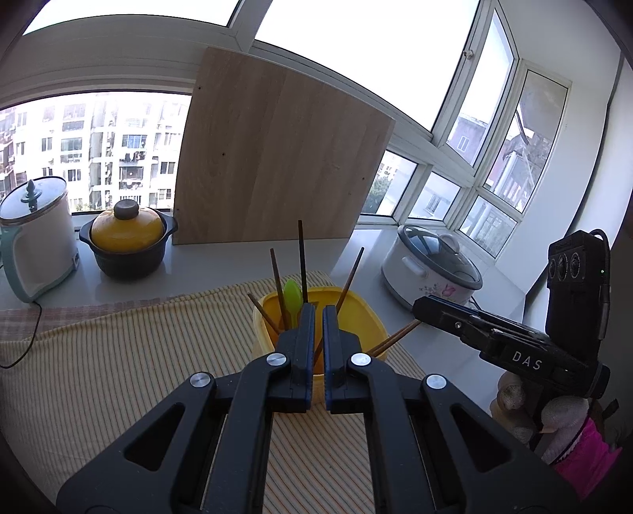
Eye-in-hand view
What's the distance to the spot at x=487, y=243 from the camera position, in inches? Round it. The distance from the camera to the spot at x=487, y=243 is 57 in.
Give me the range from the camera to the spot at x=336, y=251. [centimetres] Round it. The estimated depth of the spot at x=336, y=251 from the camera is 71 cm.
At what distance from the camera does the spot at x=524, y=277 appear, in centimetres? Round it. The spot at x=524, y=277 sits 116 cm from the camera.
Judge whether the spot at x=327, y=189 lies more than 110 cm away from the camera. no
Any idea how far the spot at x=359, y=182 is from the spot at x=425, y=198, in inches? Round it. Straight-line distance, the spot at x=359, y=182 to the spot at x=425, y=198: 28 in.
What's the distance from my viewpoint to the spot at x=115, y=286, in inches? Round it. The estimated depth of the spot at x=115, y=286 from the camera is 12 in.
